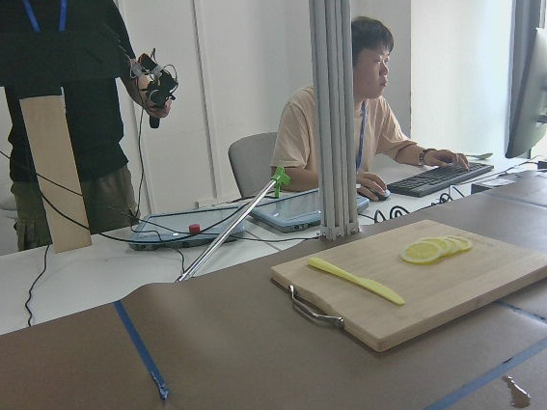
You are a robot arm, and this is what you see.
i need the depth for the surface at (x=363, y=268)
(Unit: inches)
25.2 inches, roughly.
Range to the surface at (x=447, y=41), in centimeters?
It's about 260.2 centimeters away.
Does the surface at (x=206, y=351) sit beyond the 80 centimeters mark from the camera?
No
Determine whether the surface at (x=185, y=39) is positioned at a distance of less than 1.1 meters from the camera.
No
